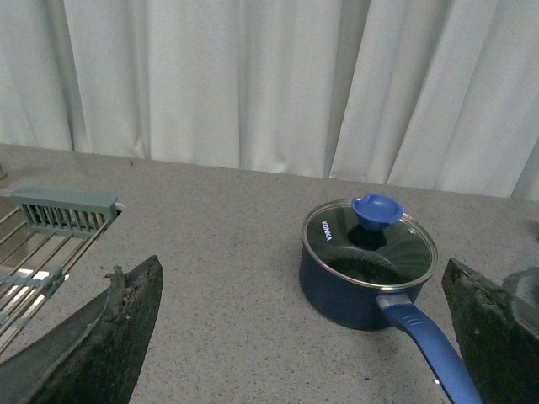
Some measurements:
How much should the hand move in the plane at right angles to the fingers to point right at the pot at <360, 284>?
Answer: Right: 8.6 centimeters, down: 18.2 centimeters
